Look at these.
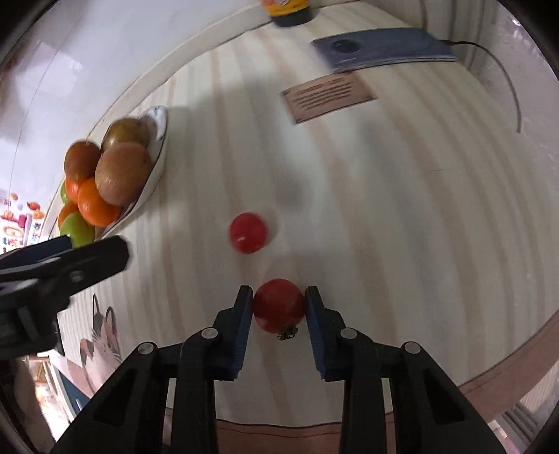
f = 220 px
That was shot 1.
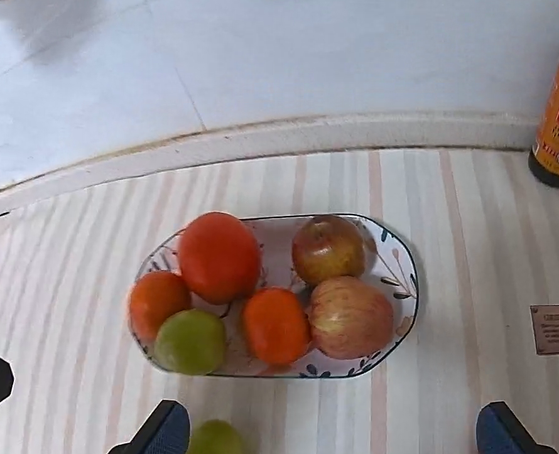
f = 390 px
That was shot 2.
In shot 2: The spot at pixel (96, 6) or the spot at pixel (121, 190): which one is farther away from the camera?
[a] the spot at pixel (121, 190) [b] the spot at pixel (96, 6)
[a] the spot at pixel (121, 190)

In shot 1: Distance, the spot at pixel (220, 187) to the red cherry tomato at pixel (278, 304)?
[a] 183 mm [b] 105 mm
[b] 105 mm

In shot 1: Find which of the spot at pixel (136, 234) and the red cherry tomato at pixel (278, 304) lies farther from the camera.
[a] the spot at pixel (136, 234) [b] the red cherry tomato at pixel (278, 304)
[a] the spot at pixel (136, 234)

